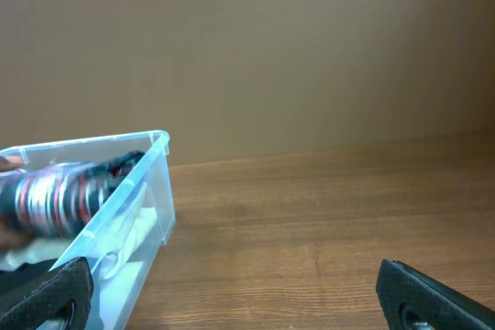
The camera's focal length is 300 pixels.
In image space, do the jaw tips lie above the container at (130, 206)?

No.

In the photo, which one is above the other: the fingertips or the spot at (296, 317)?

The fingertips.

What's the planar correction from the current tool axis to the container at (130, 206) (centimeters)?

Left: 11.5 centimeters, down: 9.5 centimeters.

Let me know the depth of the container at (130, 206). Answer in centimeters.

About 30.4 centimeters.

